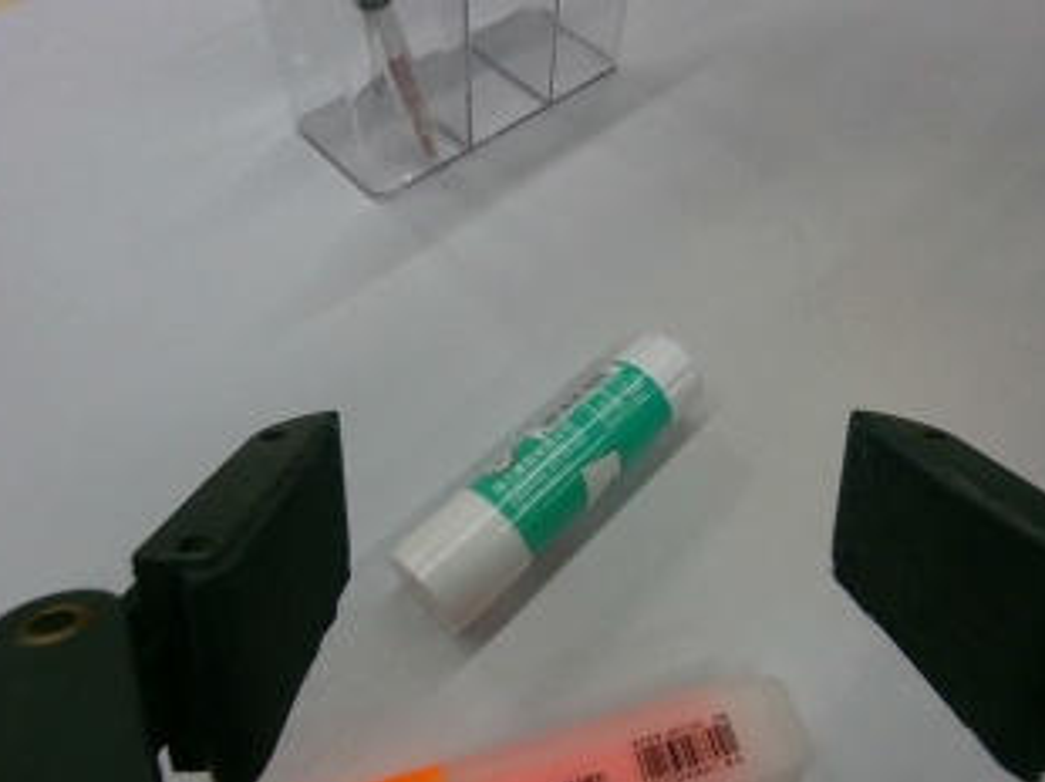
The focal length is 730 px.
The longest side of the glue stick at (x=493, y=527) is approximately 0.10 m.
